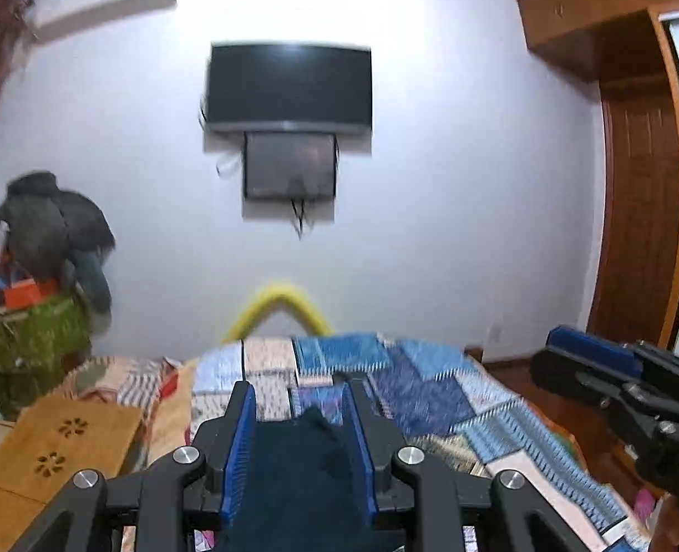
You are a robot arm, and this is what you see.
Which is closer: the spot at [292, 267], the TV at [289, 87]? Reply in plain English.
The TV at [289, 87] is nearer.

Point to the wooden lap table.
[61, 447]

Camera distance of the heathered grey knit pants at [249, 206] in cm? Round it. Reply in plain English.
I don't see any heathered grey knit pants in this image.

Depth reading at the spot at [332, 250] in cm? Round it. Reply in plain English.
Somewhere near 161 centimetres.

